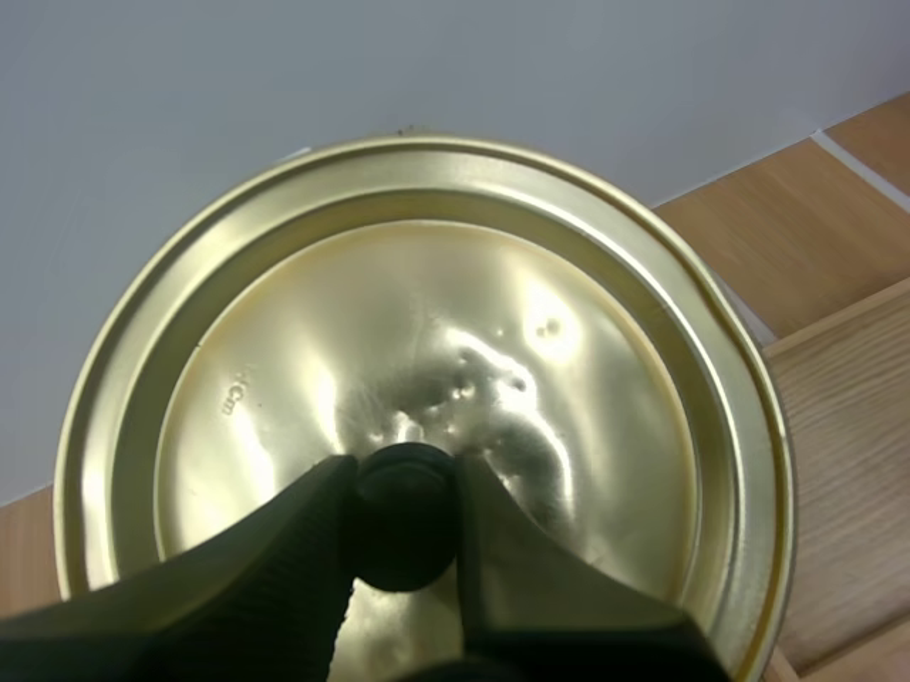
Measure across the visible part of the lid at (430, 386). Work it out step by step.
Physical span: about 16.5 cm
Edge pixels: (96, 345), (784, 431)
Span in pixels = sqrt((784 - 96)^2 + (431 - 345)^2) = 693 px
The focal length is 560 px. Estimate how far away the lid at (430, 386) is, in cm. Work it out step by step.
Distance from the camera = focal length * physical span / span in pixels = 560 * 16.5 / 693 = 13.3 cm
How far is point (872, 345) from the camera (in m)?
0.353
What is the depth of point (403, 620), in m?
0.128
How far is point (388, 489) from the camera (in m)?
0.114
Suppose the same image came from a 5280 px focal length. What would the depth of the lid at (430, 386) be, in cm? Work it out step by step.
Distance from the camera = focal length * physical span / span in pixels = 5280 * 16.5 / 693 = 125.7 cm
